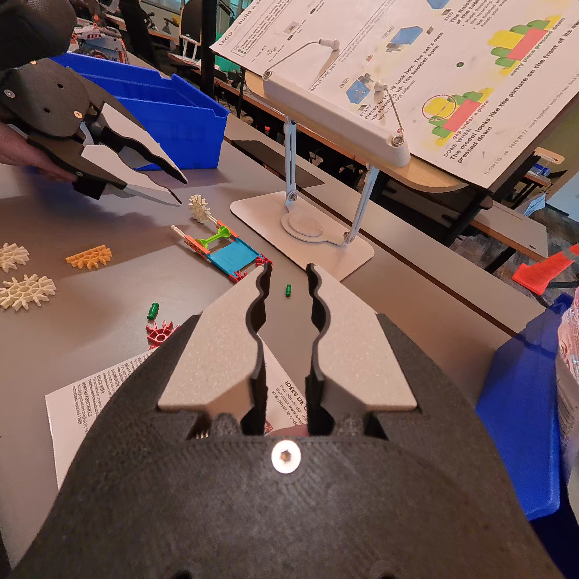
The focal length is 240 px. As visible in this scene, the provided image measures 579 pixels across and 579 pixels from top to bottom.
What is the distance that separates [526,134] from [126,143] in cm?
39.1

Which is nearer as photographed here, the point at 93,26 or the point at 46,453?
the point at 46,453

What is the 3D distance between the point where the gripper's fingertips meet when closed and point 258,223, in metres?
0.257

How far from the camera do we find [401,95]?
25.9cm

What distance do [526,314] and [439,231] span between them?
1.020 m

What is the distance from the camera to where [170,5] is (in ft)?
15.918

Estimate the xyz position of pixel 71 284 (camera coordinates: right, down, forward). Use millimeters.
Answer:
(-208, -5, 232)

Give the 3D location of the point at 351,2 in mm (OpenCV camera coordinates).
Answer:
(78, -360, 306)

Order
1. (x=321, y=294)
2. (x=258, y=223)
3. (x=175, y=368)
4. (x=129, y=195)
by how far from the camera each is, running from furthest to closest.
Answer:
(x=258, y=223) > (x=129, y=195) > (x=321, y=294) > (x=175, y=368)

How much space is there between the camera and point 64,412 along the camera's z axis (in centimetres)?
15.2

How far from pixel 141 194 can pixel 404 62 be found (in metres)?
0.326

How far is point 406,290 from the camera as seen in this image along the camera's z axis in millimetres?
378

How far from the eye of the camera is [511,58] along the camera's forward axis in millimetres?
231

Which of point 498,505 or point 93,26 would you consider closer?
point 498,505

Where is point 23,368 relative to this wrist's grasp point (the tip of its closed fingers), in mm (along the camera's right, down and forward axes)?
(-194, 73, 24)

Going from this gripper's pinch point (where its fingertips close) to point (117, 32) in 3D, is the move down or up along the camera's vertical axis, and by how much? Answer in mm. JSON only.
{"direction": "up", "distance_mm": 612}

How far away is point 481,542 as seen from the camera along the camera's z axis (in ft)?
0.130

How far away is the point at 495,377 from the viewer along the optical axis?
0.273 metres

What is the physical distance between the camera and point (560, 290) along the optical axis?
108.24 inches

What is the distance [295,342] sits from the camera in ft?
0.842

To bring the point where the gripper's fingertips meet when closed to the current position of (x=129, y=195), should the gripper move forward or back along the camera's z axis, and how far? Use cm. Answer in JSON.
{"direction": "forward", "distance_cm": 14.4}

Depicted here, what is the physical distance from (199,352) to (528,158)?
266.5cm

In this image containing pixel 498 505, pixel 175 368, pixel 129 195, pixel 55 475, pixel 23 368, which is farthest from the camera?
pixel 129 195

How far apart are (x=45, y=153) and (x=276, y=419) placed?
301mm

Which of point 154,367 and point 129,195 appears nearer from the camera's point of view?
point 154,367

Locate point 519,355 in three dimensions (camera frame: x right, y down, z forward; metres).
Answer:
(0.244, 0.070, 0.257)

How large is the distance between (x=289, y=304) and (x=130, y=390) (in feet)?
0.757
